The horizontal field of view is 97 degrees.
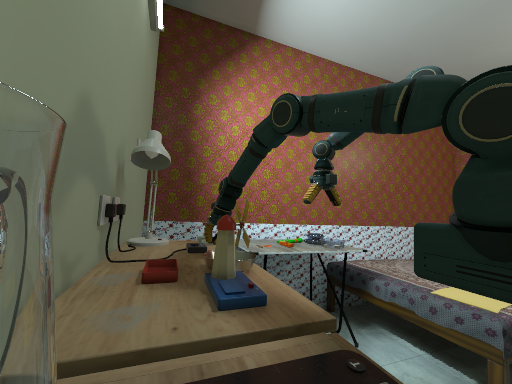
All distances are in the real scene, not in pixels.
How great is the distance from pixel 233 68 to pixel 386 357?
2.634m

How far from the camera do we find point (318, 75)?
8.096 feet

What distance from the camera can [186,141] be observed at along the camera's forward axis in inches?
75.84

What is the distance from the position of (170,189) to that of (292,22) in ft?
6.055

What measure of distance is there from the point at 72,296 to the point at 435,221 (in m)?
3.803

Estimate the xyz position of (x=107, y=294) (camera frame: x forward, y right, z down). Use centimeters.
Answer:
(42.7, -28.0, 19.3)

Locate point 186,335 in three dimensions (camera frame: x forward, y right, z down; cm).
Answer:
(30.5, -9.4, 19.3)

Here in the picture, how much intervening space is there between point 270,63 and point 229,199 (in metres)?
1.990

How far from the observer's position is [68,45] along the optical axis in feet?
1.240

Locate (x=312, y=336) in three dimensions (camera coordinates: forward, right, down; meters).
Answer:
(0.318, 0.079, 0.203)

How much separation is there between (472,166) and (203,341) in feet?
1.475

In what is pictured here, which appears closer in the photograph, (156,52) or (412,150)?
(156,52)

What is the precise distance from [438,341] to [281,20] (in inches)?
119.54

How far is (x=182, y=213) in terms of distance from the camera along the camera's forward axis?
188.3 centimetres

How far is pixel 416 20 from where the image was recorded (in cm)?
196.9

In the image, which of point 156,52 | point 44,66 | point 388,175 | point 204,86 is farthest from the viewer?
point 388,175

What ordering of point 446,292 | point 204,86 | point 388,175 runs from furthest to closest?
1. point 388,175
2. point 204,86
3. point 446,292

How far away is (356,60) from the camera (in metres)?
2.519

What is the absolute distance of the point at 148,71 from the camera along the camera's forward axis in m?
1.395

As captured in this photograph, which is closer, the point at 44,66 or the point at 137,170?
the point at 44,66

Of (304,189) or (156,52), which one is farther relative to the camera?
(304,189)

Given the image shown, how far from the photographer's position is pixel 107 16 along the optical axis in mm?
561

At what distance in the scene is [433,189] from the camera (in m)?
3.060
